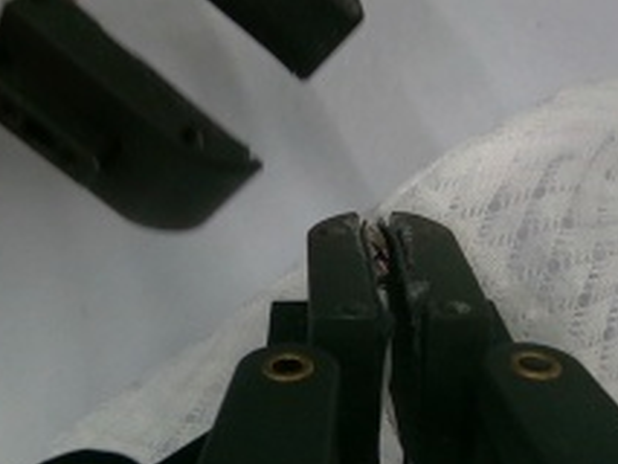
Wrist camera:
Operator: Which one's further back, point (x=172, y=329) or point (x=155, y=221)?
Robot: Point (x=172, y=329)
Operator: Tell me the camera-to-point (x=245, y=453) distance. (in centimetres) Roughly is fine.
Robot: 6 centimeters
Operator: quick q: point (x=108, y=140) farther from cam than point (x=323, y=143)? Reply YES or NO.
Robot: NO
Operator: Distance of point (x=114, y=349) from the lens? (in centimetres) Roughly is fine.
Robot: 16 centimeters
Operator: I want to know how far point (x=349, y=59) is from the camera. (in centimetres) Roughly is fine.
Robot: 18 centimeters
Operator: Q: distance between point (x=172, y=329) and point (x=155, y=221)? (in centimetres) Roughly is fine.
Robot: 6 centimeters
